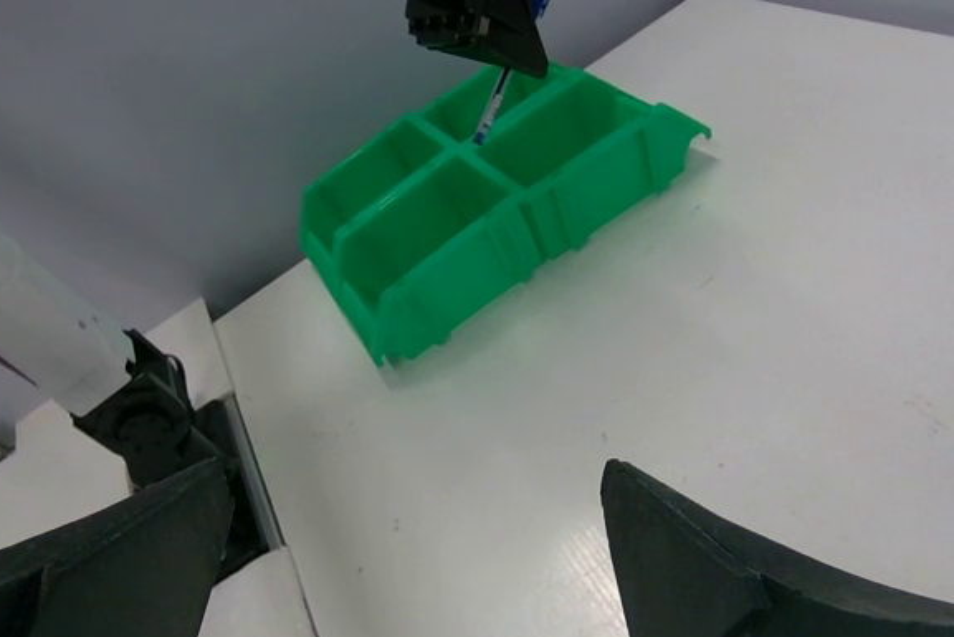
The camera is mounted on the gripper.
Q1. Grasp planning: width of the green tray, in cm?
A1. About 33.3 cm, judging by the image.

